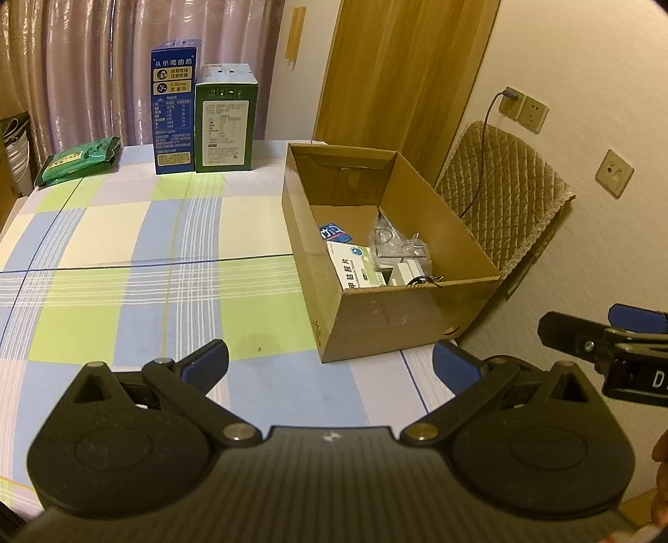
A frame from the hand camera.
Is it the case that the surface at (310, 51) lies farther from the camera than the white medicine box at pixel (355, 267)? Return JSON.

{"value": true}

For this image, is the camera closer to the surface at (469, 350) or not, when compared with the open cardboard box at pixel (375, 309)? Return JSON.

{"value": false}

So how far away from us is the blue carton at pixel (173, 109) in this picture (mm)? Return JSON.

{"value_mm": 504}

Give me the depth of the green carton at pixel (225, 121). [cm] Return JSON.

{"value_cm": 55.9}

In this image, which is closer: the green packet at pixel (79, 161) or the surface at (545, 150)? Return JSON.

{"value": "green packet at pixel (79, 161)"}

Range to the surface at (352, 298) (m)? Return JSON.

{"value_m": 0.286}

